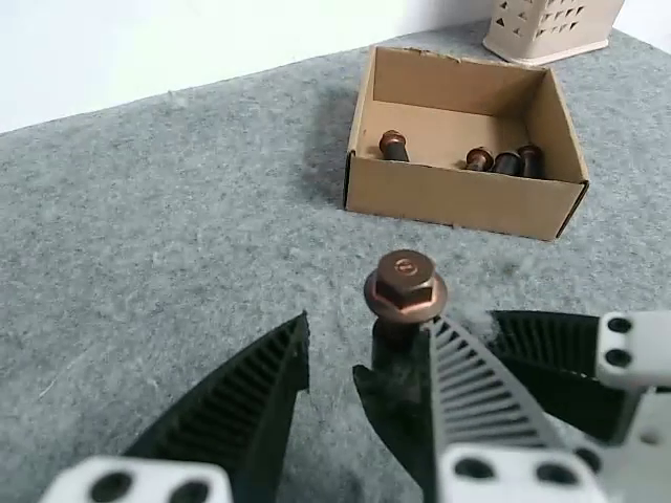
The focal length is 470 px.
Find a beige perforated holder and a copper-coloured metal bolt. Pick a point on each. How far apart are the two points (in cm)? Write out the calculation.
Beige perforated holder: pixel (532, 31), depth ≈ 52.0 cm
Copper-coloured metal bolt: pixel (404, 290), depth ≈ 11.9 cm
Offset in the image plane ≈ 31.8 cm
Depth offset = 52.0 - 11.9 = 40.1 cm
Total distance = sqrt(offset in the image plane^2 + depth offset^2) = sqrt(31.8^2 + 40.1^2) = 51.2 cm
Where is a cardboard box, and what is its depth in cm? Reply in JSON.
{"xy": [451, 105], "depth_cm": 46.7}
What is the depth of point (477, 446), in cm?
7.8
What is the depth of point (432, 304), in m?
0.123
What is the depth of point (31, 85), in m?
0.402
